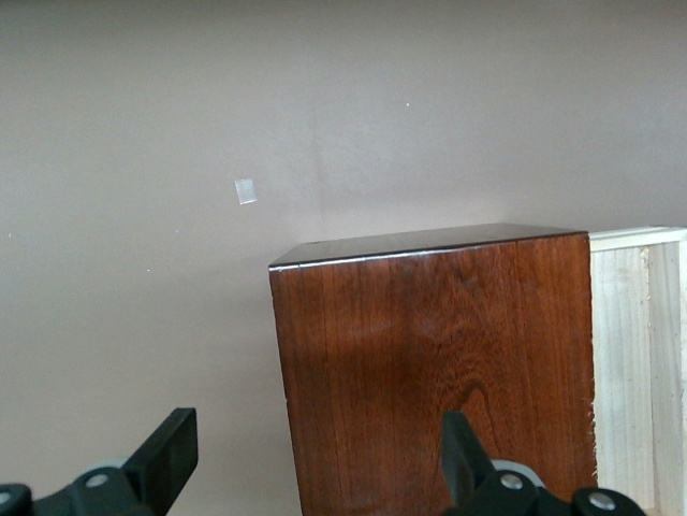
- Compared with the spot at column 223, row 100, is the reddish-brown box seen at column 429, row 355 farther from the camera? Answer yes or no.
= No.
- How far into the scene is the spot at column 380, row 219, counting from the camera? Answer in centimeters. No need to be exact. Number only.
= 53
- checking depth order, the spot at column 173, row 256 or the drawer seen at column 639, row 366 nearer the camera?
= drawer seen at column 639, row 366
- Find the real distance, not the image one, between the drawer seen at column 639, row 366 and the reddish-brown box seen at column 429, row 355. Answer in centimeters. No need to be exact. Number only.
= 26
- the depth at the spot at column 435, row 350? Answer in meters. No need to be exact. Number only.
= 0.34
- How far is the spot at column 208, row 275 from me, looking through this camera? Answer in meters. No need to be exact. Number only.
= 0.54
